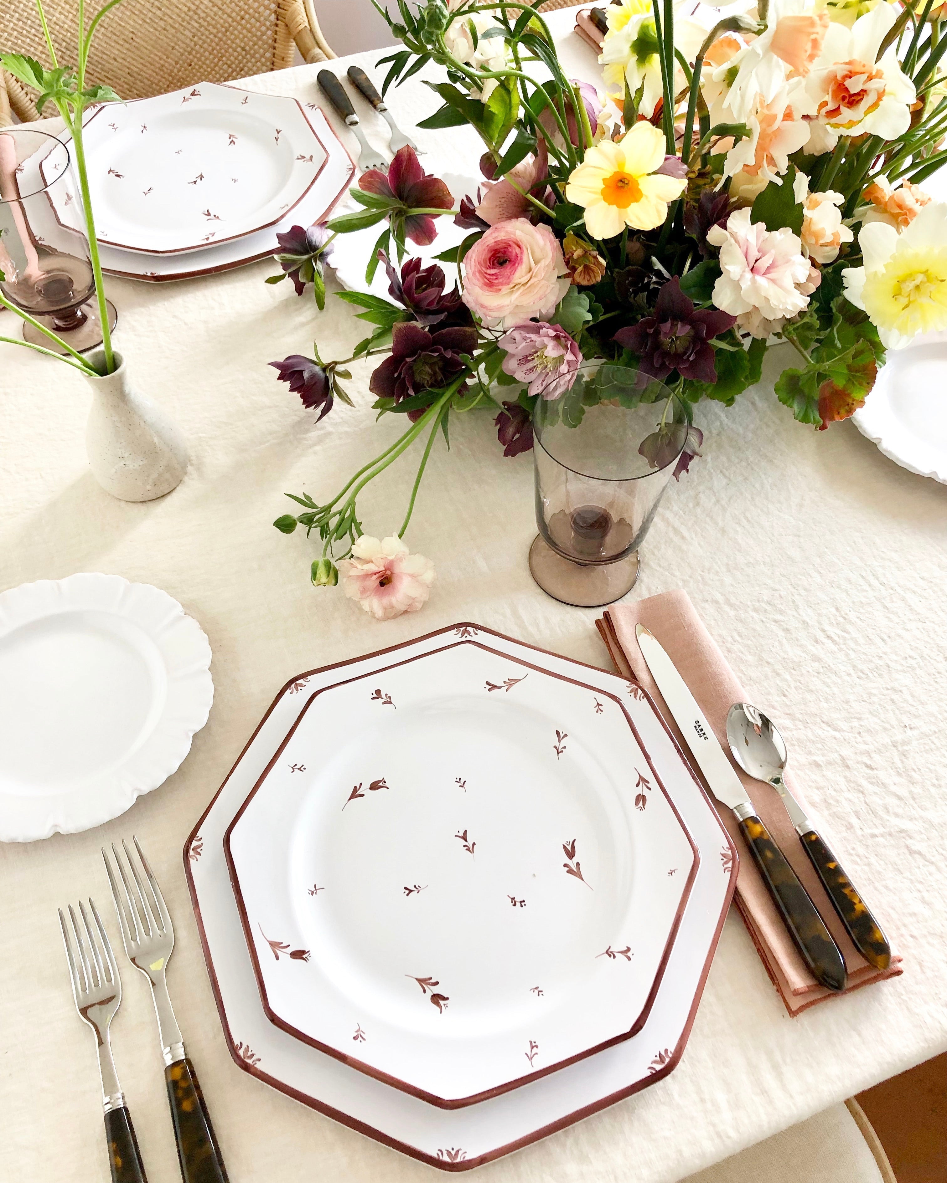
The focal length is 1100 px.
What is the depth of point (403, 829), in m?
0.55
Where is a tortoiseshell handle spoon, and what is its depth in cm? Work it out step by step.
Pixel: (831, 873)
Endpoints: (734, 705), (886, 968)
Span in the image = √((886 - 734)² + (968 - 705)²) = 304 px
Real span ≈ 15.1 cm
Distance from the camera = focal length × real span / span in the image = 1100 × 15.1 / 304 = 54.6 cm
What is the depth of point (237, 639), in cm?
63.2
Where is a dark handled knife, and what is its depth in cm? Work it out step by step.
Pixel: (748, 820)
Endpoints: (638, 625), (840, 987)
Span in the image = √((840 - 638)² + (987 - 625)²) = 415 px
Real span ≈ 20.4 cm
Distance from the camera = focal length × real span / span in the image = 1100 × 20.4 / 415 = 54.1 cm
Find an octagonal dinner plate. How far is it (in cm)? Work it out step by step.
Pixel: (459, 874)
Endpoints: (243, 917), (683, 828)
Span in the image = √((683 - 243)² + (917 - 828)²) = 449 px
Real span ≈ 21.8 cm
Distance from the camera = focal length × real span / span in the image = 1100 × 21.8 / 449 = 53.4 cm
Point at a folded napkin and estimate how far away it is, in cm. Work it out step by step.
Pixel: (763, 797)
Endpoints: (650, 599), (831, 996)
Span in the image = √((831 - 650)² + (996 - 599)²) = 436 px
Real span ≈ 23.4 cm
Distance from the camera = focal length × real span / span in the image = 1100 × 23.4 / 436 = 59.0 cm
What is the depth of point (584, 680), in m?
0.59
